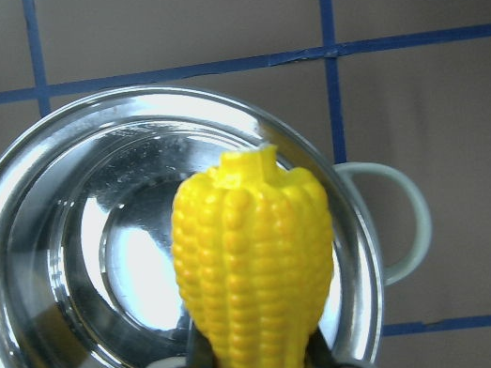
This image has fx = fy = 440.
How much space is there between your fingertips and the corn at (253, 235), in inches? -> 2.3 in
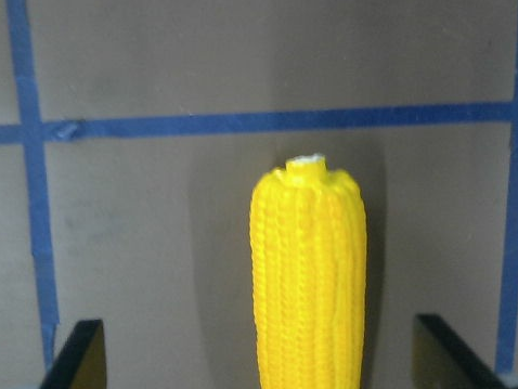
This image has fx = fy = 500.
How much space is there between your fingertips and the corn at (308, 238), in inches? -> 2.2 in
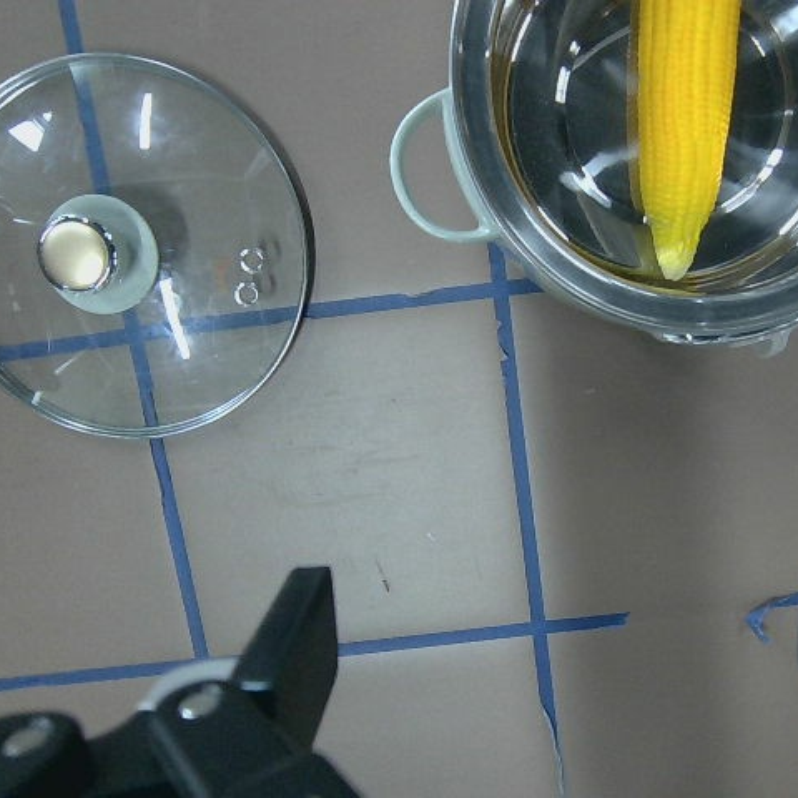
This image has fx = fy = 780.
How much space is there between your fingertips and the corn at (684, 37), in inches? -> 12.7 in
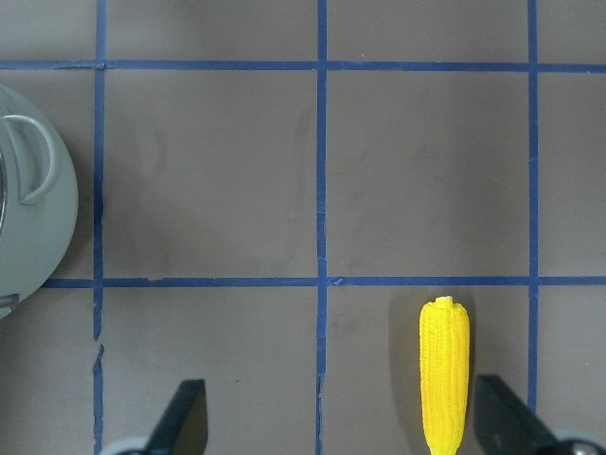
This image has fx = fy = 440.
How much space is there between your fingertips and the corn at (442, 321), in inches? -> 12.4 in
